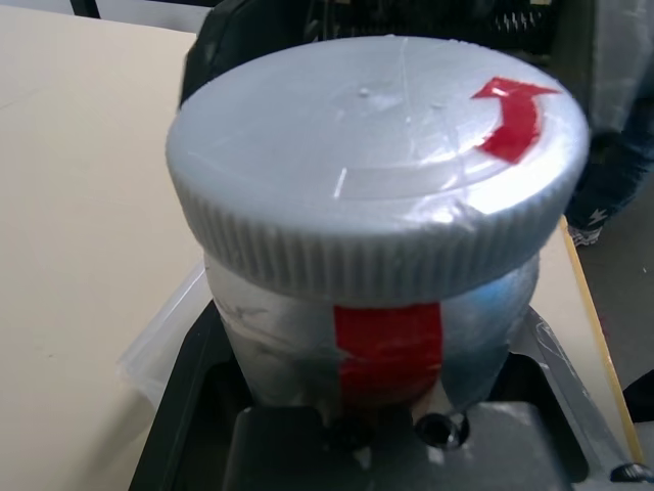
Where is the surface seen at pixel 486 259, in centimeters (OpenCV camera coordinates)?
(2.1, 0.1, 5.3)

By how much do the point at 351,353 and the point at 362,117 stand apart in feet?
0.12

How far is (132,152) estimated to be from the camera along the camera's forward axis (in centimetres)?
38.6

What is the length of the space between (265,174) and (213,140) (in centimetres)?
1.2

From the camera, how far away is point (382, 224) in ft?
0.16

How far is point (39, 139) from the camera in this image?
38.6cm

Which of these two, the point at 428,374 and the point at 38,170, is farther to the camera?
the point at 38,170

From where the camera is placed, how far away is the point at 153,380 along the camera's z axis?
8.22 inches

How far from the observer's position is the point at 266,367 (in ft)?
0.23

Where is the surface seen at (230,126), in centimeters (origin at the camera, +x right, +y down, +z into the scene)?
(-1.5, -2.0, 6.4)

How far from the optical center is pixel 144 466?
66mm

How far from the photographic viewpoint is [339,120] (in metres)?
0.06

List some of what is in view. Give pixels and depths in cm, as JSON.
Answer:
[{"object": "cap", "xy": [378, 154], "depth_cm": 5.7}]

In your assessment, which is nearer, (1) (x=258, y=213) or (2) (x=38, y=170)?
(1) (x=258, y=213)

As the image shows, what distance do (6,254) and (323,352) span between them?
302mm

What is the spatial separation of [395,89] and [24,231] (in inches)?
12.64

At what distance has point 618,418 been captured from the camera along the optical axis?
215 mm
